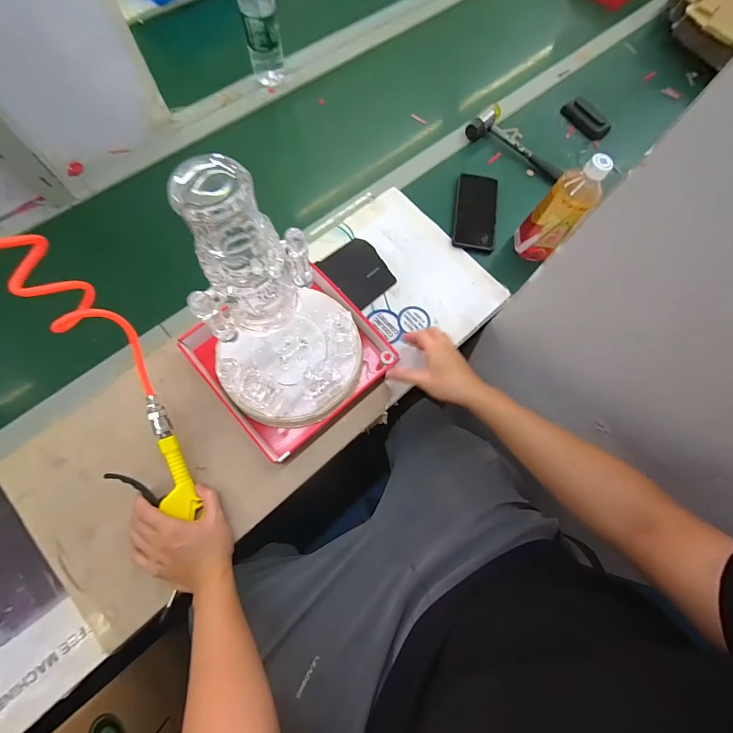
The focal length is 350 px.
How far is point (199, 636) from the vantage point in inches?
14.67

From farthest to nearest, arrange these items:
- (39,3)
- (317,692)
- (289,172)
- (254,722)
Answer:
1. (289,172)
2. (39,3)
3. (317,692)
4. (254,722)

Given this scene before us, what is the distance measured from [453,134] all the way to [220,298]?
0.648 meters

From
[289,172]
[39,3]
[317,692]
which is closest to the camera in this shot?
[317,692]

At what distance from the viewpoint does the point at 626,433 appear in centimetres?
55.8

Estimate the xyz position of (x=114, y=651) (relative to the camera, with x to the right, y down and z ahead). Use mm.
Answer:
(-312, 353, 432)

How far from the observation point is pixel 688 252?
40.6 centimetres

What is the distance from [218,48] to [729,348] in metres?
1.225

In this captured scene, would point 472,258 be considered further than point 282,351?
Yes

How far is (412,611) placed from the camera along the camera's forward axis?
41.5cm

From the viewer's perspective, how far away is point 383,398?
1.769 ft

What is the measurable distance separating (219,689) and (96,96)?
2.805 ft

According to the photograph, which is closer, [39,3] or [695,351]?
[695,351]

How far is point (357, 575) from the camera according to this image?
18.40 inches

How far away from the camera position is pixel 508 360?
2.409 feet

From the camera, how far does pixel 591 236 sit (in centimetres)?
53.3

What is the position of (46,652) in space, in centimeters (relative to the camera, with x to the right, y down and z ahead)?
(-39.3, 35.1, 42.9)

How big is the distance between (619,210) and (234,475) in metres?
0.667

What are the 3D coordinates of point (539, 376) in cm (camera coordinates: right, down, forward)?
(33.9, 2.0, 68.5)

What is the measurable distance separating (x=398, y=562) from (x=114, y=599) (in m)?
0.369

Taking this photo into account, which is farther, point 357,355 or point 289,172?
point 289,172

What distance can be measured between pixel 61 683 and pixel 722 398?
2.824 ft

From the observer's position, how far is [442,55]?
0.735 meters
